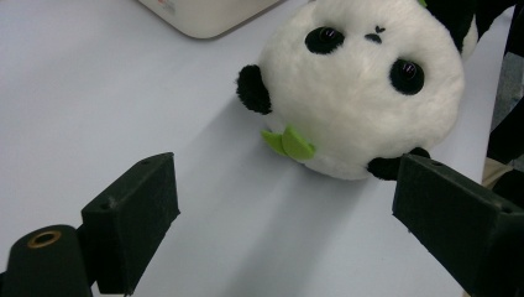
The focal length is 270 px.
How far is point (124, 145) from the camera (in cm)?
21.7
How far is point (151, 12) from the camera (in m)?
0.30
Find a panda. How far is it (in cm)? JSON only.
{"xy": [363, 87], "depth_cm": 14.3}
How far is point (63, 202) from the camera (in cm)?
19.0
